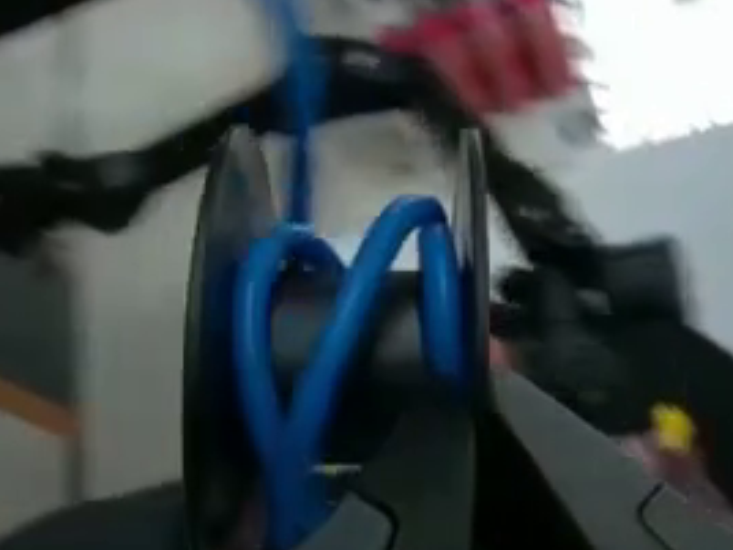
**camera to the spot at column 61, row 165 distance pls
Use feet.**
2.9

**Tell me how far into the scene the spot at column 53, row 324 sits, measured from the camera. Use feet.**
8.0

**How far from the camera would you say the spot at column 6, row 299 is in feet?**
7.5

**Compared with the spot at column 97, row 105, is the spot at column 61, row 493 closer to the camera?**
Yes.

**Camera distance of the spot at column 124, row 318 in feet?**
9.1

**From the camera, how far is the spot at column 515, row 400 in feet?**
0.3

